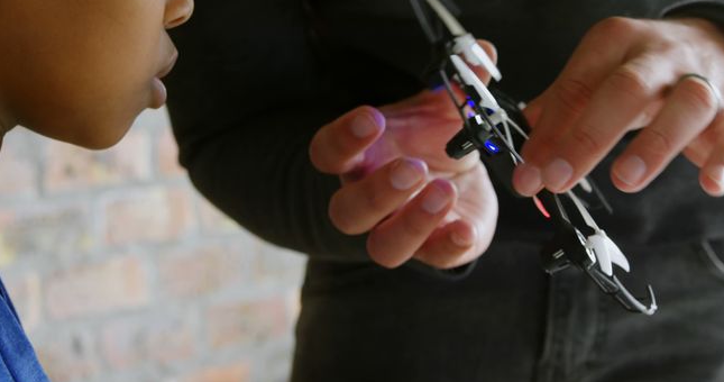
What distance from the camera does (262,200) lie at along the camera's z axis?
102cm

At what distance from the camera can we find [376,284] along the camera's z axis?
3.38ft

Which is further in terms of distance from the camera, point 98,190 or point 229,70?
point 98,190

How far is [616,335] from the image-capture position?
97 centimetres

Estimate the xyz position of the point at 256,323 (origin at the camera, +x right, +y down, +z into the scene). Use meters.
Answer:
(-0.19, 0.24, 2.31)

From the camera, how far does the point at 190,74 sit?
1.06m

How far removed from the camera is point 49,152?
1.95 metres

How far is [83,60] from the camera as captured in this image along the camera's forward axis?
74cm

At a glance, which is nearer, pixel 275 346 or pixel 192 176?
pixel 192 176

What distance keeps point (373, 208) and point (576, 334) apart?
0.24m

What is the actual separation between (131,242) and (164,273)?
0.09 m

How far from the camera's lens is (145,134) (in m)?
2.10

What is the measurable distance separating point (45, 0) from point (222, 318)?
157 cm

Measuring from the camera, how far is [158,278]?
2.14 m

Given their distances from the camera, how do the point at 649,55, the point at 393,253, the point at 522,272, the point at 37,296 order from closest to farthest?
the point at 649,55 < the point at 393,253 < the point at 522,272 < the point at 37,296

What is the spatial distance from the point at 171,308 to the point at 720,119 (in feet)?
5.18

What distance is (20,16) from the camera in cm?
72

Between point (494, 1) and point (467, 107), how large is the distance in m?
0.28

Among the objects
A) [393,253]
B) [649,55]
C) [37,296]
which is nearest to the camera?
[649,55]

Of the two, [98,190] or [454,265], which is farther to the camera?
[98,190]

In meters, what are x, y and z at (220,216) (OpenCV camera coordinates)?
(-0.25, 0.04, 2.22)

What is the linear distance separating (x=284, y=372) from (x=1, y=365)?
1.69m

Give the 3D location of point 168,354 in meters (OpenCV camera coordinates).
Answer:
(-0.33, 0.28, 2.17)
